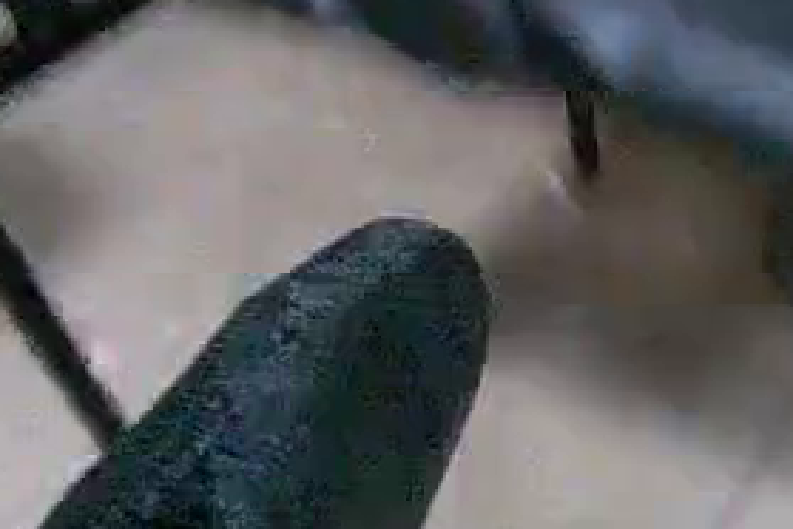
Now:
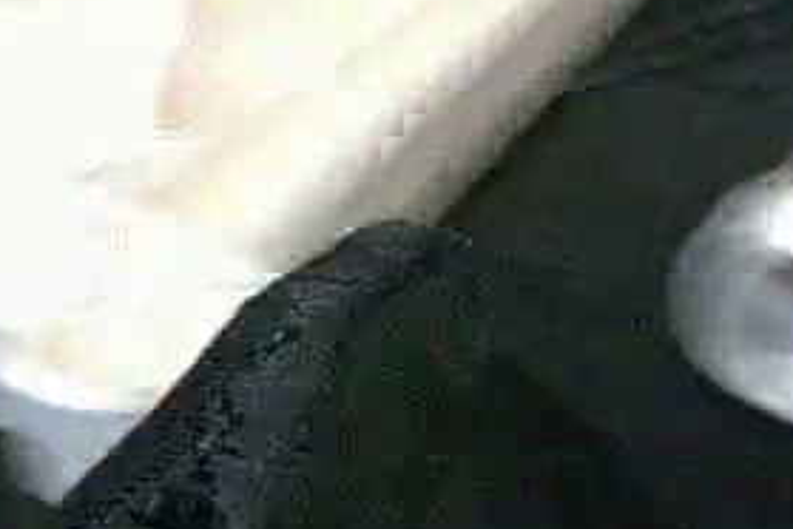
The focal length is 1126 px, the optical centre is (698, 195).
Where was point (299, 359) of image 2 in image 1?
on the gripper
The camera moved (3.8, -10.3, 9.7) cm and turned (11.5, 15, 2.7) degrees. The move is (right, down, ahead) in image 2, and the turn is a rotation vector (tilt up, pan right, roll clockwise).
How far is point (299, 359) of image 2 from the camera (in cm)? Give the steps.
In image 1: it moves with the camera, so can't triangulate
Depth by eye ~ 7.8 cm
